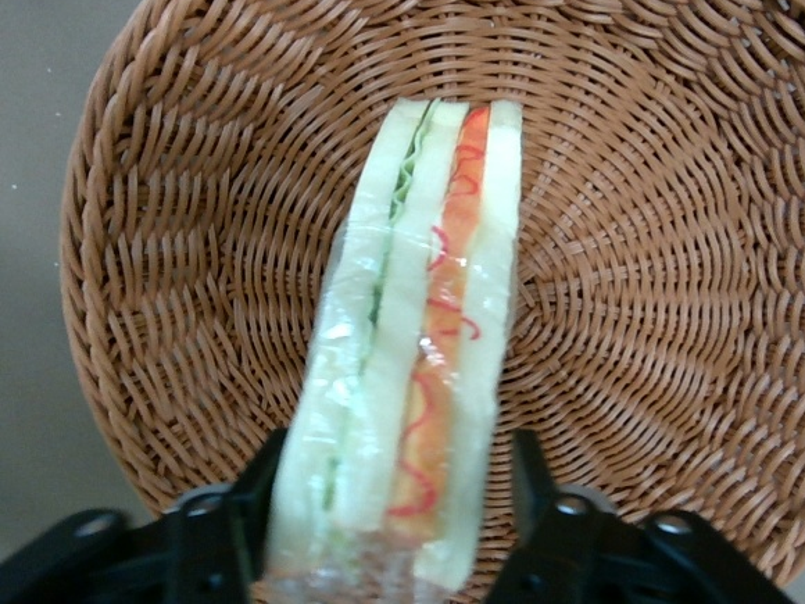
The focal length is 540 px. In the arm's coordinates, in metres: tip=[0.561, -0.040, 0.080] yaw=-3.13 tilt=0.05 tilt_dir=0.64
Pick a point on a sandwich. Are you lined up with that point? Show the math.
Sandwich: pixel (418, 382)
Spot straight below the gripper: (407, 450)
Offset right in the picture ≈ 0.006 m
Offset up in the picture ≈ 0.033 m
Picture right, in the arm's axes = (cos(yaw), sin(yaw)) = (cos(-3.13), sin(-3.13)) = (-1.000, -0.012)
Picture up, in the arm's axes = (-sin(yaw), cos(yaw)) = (0.012, -1.000)
Move = offset right · picture right + offset up · picture up = 0.006 · (-1.000, -0.012) + 0.033 · (0.012, -1.000) = (-0.006, -0.033) m
Goal = tip + move = (0.561, -0.040) + (-0.006, -0.033) = (0.555, -0.073) m
Length of the move = √((-0.006)² + (-0.033)²) = 0.034 m
Lined up (within 0.02 m)? 0.034 ≥ 0.02, so no
